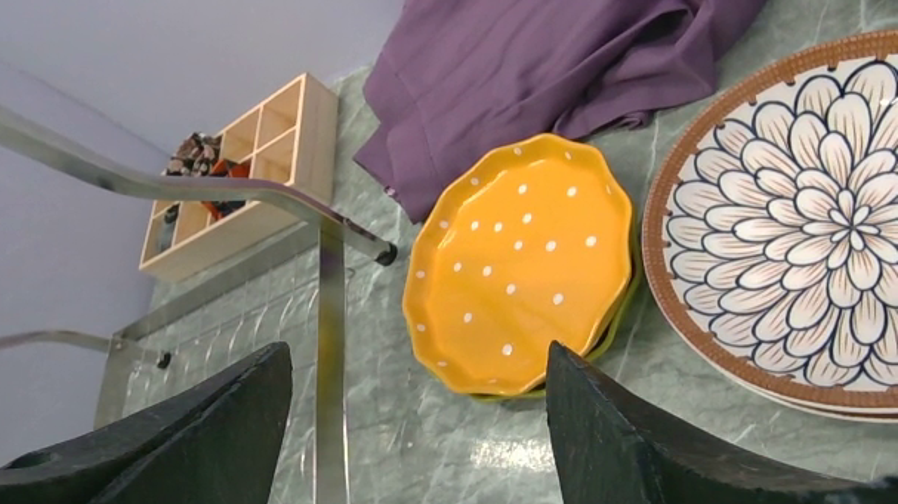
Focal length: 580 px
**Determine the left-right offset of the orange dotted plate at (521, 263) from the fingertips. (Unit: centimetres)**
6.6 to the right

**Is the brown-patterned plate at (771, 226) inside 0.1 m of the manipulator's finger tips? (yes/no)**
no

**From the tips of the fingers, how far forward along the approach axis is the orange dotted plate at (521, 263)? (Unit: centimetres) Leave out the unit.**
20.2

